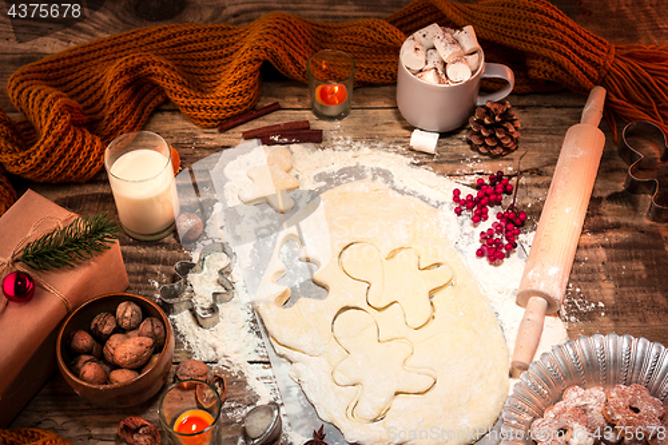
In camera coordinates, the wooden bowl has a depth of ninety-one centimetres.
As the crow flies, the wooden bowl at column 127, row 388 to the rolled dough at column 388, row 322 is twenty-nine centimetres.
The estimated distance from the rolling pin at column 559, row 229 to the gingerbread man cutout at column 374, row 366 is twenty-six centimetres.
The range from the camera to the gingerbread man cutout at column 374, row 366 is ninety-nine centimetres.
